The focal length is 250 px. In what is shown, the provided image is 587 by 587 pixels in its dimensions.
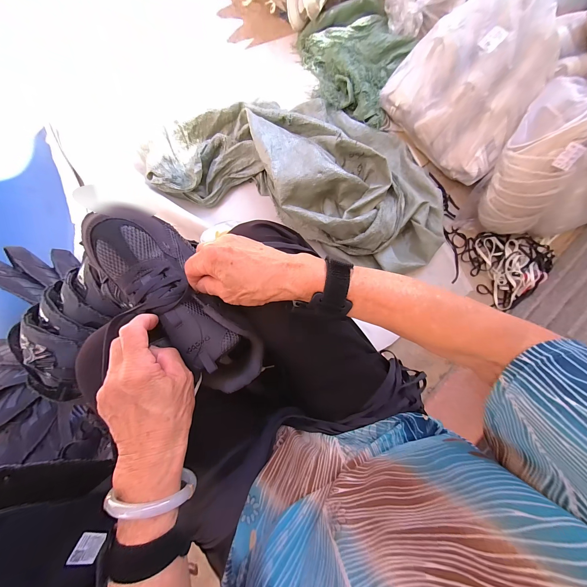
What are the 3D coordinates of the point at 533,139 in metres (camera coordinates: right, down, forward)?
(0.603, -0.387, 0.624)

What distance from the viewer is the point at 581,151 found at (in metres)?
0.58

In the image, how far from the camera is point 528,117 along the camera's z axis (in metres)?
0.67

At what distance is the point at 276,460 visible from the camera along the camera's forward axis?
315 millimetres

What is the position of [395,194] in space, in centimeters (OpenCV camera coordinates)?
(29.6, -28.6, 71.7)

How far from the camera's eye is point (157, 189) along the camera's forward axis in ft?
2.14

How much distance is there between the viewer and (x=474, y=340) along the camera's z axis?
7.89 inches

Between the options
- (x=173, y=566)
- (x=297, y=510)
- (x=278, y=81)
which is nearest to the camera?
(x=173, y=566)

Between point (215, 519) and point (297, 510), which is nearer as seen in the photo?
point (297, 510)

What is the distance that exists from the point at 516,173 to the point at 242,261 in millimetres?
818

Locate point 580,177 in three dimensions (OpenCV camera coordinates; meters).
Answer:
(0.748, -0.303, 0.649)

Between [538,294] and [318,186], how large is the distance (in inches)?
29.29

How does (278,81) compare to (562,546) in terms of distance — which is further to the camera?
(278,81)

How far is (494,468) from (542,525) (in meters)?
0.05

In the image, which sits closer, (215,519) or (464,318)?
(464,318)

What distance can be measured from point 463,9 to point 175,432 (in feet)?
3.79

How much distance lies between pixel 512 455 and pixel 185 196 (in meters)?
0.82

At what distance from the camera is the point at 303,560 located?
22.9cm

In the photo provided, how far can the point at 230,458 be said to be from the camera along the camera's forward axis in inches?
12.48

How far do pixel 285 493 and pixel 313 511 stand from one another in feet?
0.13

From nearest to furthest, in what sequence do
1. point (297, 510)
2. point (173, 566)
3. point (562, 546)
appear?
point (562, 546)
point (173, 566)
point (297, 510)

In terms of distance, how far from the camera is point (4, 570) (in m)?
0.22

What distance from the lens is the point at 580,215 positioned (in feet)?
2.52
